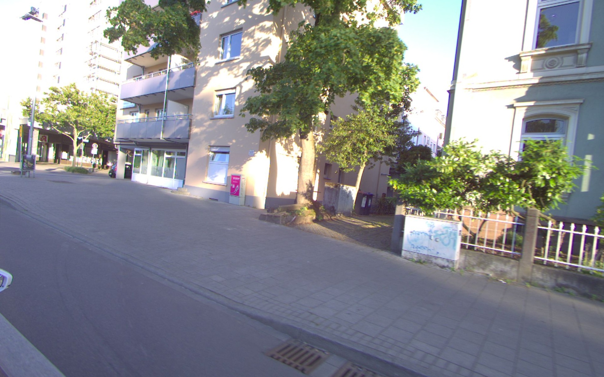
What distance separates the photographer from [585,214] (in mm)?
8216

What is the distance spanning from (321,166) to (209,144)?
20.3ft

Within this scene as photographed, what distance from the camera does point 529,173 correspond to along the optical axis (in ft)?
21.2

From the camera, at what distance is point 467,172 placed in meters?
6.81

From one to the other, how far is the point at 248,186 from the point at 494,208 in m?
9.96

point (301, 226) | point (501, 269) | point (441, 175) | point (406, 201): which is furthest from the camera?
point (301, 226)

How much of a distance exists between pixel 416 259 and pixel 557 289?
244 centimetres

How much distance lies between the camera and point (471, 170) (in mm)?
5973

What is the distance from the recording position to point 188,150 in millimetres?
19741

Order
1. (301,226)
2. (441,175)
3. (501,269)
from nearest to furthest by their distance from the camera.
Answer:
(501,269) < (441,175) < (301,226)

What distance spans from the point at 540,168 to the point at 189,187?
15527 millimetres

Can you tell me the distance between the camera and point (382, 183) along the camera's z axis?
24352mm

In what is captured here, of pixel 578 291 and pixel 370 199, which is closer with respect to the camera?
pixel 578 291

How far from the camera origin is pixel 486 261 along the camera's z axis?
6322 mm

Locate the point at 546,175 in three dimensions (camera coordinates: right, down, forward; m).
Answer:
(4.53, -0.38, 5.79)

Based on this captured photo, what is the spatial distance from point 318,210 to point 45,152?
61.3 m

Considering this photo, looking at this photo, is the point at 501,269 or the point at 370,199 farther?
the point at 370,199

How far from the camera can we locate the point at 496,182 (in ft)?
20.4

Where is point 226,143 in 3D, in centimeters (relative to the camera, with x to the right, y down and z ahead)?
(-377, -252, 1519)

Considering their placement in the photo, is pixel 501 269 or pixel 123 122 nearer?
pixel 501 269

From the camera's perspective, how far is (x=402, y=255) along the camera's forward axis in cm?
717

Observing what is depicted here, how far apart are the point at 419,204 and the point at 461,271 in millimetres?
1683

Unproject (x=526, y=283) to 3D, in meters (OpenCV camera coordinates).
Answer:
(4.20, 1.57, 5.84)
